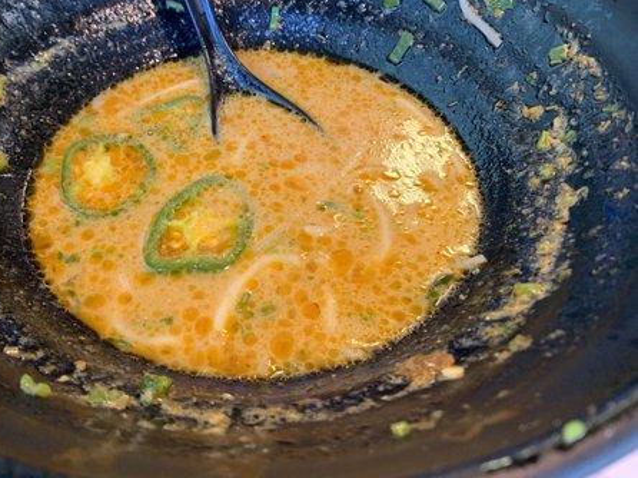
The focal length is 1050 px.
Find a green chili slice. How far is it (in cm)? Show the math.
Position in the image: (200, 228)
Edges: (146, 264), (246, 196)
Size in the image = sqrt((246 - 146)^2 + (264 - 196)^2) = 121 px
Real size ≈ 2.9 cm
Distance = focal length * real size / size in the image = 1050 * 2.9 / 121 = 25.2 cm
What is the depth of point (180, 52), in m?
0.292
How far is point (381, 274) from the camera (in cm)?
24.3
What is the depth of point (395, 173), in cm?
26.5
